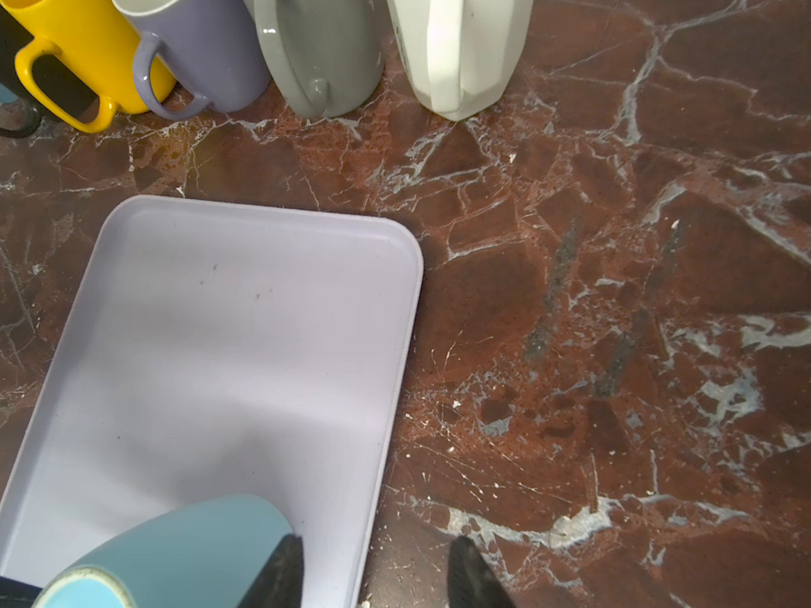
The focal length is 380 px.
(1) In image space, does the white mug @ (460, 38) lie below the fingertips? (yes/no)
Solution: No.
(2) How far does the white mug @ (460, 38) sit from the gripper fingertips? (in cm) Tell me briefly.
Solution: Close to 19.4 cm.
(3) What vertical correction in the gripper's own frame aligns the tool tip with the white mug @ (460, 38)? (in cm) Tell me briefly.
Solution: Shift 12.4 cm up.
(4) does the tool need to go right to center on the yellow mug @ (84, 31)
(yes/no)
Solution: no
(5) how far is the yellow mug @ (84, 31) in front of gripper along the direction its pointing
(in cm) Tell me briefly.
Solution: Estimated 27.8 cm.
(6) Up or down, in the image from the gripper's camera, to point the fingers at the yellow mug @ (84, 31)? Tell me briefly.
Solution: Up.
